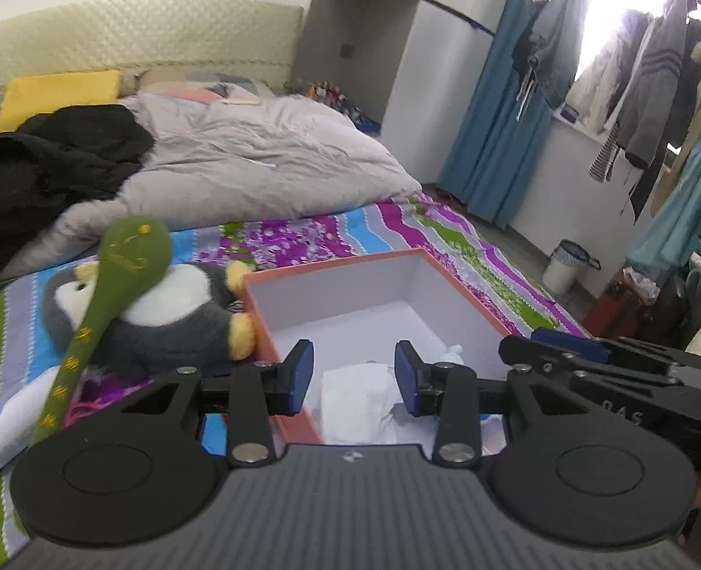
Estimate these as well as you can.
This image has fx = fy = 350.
pixel of the grey duvet: (261, 170)
distance to the waste bin at (568, 265) minus distance to the spot at pixel (294, 108): 670 millimeters
grey penguin plush (x, y): (167, 319)
orange-rimmed box (x, y): (336, 266)
the spot at pixel (435, 101) camera range: 1992 millimeters
